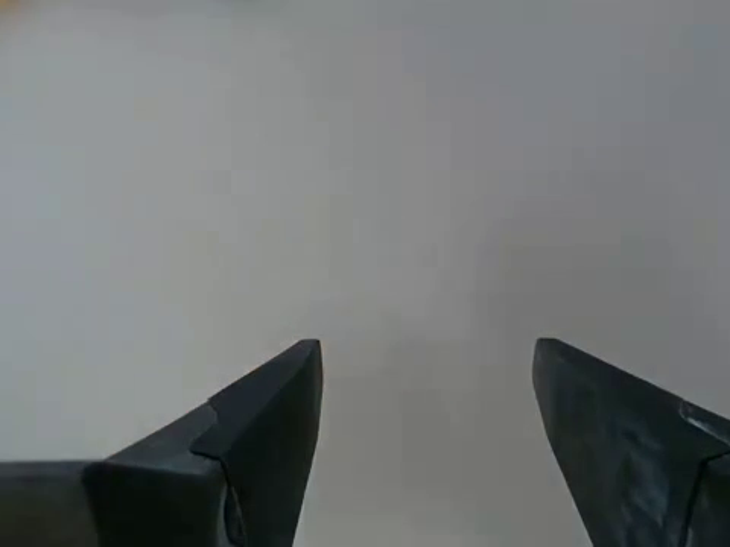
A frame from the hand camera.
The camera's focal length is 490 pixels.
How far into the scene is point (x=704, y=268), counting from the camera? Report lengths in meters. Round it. 0.16 m.
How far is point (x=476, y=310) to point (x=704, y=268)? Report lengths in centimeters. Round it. 8 cm.
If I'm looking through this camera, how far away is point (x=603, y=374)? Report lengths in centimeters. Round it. 8 cm.
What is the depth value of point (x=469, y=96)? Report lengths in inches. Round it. 7 in.
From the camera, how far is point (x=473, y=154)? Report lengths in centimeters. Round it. 18 cm.
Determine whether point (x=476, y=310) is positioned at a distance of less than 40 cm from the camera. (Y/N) Y.
